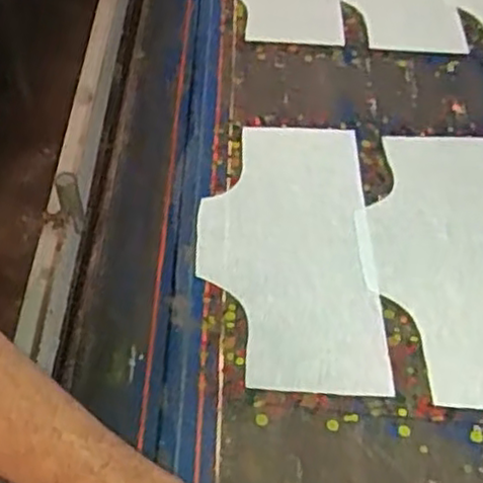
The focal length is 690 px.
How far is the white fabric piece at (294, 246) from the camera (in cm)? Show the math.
Opposite edges: (263, 127), (304, 392)
Real size ~ 26.1 cm
Size in pixels = sqrt((304 - 263)**2 + (392 - 127)**2) = 268 px
Distance = focal length * real size / size in pixels = 690 * 26.1 / 268 = 67.2 cm
